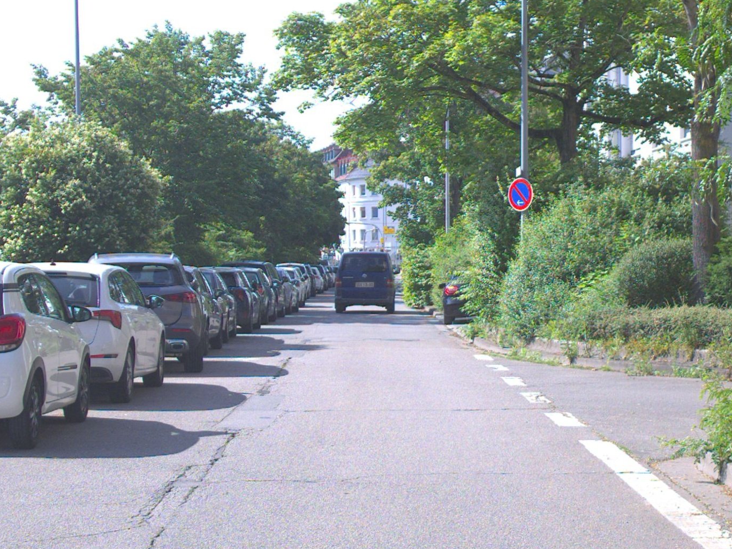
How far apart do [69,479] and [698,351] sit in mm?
13985

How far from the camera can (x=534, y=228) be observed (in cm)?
3403

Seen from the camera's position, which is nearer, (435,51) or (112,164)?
(112,164)

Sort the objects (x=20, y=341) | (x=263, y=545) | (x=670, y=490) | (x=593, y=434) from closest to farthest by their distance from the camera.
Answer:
(x=263, y=545)
(x=670, y=490)
(x=20, y=341)
(x=593, y=434)

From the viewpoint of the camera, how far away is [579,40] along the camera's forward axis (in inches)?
1476

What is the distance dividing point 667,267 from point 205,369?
24.0ft

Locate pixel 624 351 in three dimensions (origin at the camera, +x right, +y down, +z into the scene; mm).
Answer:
(3791, 1124, 26893)

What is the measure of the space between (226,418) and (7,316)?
159 inches

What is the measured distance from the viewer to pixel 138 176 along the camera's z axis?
33447 mm

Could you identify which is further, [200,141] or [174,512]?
[200,141]

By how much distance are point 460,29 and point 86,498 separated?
28424 millimetres

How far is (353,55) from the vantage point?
35.9 metres

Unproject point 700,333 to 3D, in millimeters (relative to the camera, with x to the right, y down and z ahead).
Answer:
(4571, 797, 24966)

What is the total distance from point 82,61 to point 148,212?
715 inches

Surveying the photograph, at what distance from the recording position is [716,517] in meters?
10.9

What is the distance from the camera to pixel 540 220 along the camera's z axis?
33502mm

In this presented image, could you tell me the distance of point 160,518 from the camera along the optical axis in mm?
10845

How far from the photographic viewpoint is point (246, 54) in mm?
52600

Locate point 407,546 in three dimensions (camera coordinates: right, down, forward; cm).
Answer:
(23, 147, 995)

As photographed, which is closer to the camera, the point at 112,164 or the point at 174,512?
the point at 174,512

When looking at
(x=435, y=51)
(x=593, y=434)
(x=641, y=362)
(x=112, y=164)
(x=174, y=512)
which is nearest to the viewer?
(x=174, y=512)

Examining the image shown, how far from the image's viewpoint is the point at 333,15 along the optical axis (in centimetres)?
3776

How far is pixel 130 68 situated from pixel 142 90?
1.09 metres
